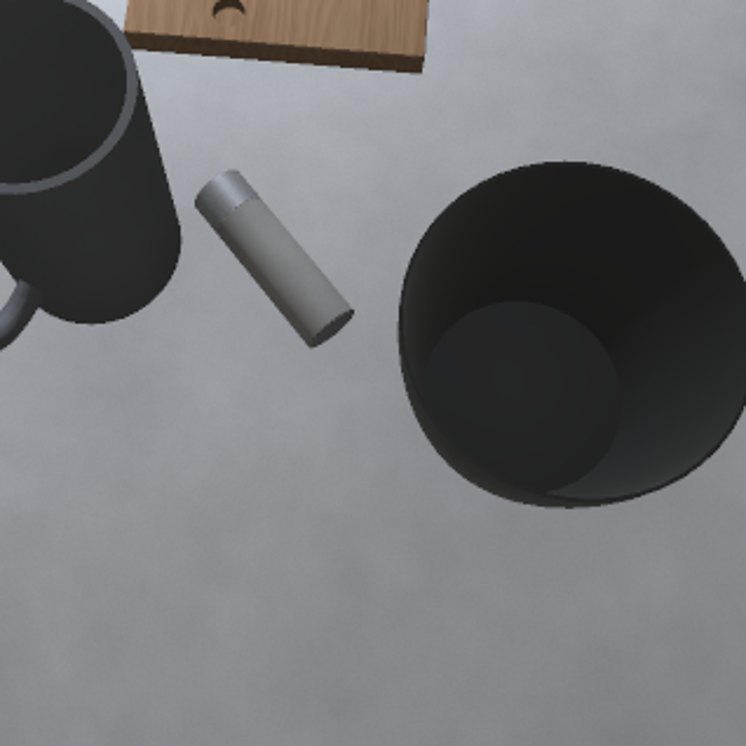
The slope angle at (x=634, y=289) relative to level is 78°.
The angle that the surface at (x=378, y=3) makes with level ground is 0°.
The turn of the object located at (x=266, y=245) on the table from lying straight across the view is 51°.
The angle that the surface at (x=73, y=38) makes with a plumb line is 0°.
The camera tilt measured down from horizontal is 74°.
